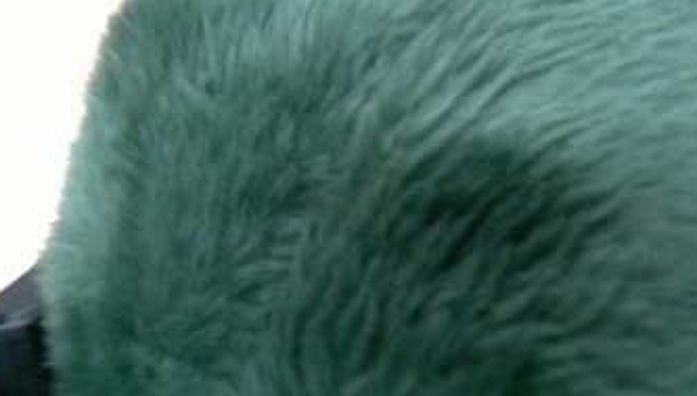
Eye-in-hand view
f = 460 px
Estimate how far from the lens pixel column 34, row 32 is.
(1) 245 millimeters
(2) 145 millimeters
2
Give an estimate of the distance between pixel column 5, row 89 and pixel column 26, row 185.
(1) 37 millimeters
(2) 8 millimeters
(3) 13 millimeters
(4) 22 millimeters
1
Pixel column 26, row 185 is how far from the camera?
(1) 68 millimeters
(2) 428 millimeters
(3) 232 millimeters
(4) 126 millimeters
4
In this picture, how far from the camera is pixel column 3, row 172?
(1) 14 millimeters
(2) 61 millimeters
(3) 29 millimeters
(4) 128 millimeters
4
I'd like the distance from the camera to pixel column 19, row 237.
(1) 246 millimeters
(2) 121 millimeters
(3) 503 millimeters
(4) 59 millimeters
2
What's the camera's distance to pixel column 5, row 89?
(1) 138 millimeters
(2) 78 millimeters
1
